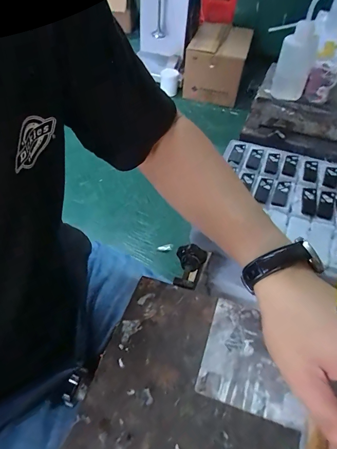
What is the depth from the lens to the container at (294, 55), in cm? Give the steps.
Edges: (306, 19), (284, 100)
True span parallel to the image plane: about 15.7 cm
Span in pixels = sqrt((306 - 284)^2 + (100 - 19)^2) = 84 px
Focal length: about 310 px
Distance = focal length * true span / span in pixels = 310 * 15.7 / 84 = 57.9 cm
